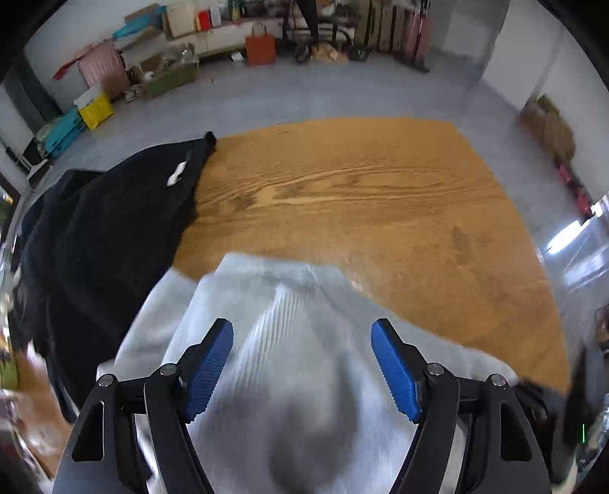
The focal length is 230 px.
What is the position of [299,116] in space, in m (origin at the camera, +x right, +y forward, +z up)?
(-0.018, 1.071, 0.758)

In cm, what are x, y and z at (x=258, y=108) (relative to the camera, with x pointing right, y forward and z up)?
(-24.7, 109.6, 84.8)

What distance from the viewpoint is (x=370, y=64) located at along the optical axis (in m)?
1.516

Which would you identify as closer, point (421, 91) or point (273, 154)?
point (273, 154)

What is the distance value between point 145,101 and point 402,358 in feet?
7.237

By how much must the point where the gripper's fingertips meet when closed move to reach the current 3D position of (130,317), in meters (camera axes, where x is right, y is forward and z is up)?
(-0.217, 0.099, -0.038)

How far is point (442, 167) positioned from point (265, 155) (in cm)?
32.4

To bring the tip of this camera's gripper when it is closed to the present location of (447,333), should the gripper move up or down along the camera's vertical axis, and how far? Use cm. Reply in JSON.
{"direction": "down", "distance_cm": 5.6}

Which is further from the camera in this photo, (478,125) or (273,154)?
(478,125)

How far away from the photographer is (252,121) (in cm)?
104.6

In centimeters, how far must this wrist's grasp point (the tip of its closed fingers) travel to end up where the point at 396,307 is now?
16.4

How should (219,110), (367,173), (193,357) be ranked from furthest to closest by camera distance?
(219,110) → (367,173) → (193,357)

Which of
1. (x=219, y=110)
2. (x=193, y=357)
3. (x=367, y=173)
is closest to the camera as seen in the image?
(x=193, y=357)

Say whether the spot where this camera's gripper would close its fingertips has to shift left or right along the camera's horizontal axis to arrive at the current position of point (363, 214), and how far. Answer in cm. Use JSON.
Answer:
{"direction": "right", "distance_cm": 8.2}

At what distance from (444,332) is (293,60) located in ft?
7.114

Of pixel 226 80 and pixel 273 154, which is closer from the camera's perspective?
pixel 273 154

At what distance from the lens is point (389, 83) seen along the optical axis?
4.441ft

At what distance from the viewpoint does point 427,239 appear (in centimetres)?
28.4

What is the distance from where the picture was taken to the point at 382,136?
37.4 centimetres

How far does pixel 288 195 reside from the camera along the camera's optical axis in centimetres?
31.9

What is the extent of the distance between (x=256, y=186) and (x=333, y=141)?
0.515 feet

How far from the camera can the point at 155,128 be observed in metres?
1.059

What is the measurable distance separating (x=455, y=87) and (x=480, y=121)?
690 mm

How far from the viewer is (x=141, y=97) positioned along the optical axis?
1281mm

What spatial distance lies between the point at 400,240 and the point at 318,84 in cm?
151.0

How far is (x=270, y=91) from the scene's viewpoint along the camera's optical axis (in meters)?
1.192

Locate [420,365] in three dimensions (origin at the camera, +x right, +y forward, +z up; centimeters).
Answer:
(4.3, 7.1, -3.8)
